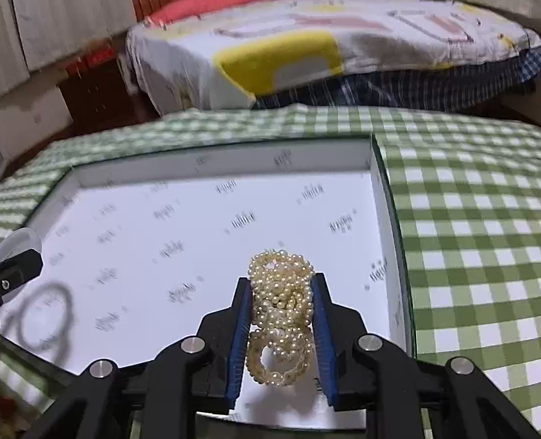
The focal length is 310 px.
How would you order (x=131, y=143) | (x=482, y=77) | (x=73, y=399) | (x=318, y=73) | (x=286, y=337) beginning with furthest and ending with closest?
1. (x=482, y=77)
2. (x=318, y=73)
3. (x=131, y=143)
4. (x=286, y=337)
5. (x=73, y=399)

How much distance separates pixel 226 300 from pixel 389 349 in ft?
0.419

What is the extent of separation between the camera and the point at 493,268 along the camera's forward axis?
163 millimetres

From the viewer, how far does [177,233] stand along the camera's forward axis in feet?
0.772

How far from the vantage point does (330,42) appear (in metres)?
0.449

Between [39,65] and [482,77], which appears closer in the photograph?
[482,77]

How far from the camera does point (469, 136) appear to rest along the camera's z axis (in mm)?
308

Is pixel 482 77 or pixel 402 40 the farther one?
pixel 482 77

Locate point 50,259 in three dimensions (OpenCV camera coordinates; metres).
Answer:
(-0.213, 0.040, 0.238)

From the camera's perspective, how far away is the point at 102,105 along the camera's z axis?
1796 mm

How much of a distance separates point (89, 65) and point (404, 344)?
7.440ft

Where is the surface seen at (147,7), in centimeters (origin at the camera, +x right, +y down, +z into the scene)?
(-94.7, -160.3, 176.7)

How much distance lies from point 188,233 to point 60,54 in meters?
2.360

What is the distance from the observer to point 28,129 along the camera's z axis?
1.826 metres

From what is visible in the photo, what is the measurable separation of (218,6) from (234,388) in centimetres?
210.6

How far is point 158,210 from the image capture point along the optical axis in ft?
0.855

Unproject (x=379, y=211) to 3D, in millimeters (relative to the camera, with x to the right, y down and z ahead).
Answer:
(77, -5, 205)

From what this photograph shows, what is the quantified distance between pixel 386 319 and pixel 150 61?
1176 mm

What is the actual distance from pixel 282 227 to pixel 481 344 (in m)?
0.156

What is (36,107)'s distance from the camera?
1769 mm

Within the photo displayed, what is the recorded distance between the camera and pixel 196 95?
1.717ft

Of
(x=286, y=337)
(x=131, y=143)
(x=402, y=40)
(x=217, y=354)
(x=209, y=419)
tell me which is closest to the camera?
(x=217, y=354)

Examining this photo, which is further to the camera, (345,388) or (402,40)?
(402,40)
